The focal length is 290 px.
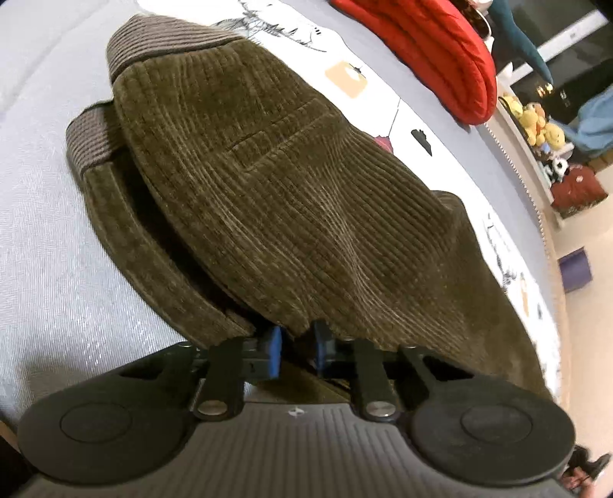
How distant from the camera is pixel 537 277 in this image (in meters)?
0.71

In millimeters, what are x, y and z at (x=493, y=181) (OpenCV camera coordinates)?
(598, -229, 696)

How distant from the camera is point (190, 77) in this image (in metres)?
0.12

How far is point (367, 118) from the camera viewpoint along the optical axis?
1.152 feet

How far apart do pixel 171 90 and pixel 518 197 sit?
1.26 meters

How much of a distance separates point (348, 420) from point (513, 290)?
61.8 cm

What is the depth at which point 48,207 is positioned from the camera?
0.11 metres

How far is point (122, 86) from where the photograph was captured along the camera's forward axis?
0.10 m

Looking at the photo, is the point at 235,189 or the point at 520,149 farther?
the point at 520,149

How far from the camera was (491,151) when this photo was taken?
86.4cm

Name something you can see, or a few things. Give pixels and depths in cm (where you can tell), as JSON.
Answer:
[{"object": "ribbed waistband", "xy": [127, 50]}, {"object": "red padded jacket", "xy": [440, 50], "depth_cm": 55.4}, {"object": "grey bed cover", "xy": [41, 214]}]

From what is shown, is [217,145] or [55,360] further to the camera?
[217,145]

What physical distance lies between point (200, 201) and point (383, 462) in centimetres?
11.2

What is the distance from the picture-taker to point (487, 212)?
0.54 m

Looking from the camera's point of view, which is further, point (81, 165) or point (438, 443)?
point (81, 165)

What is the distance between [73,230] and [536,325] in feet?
2.93

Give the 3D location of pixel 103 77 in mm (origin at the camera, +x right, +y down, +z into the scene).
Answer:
(-148, -140, 155)

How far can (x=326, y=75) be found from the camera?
33.7 cm
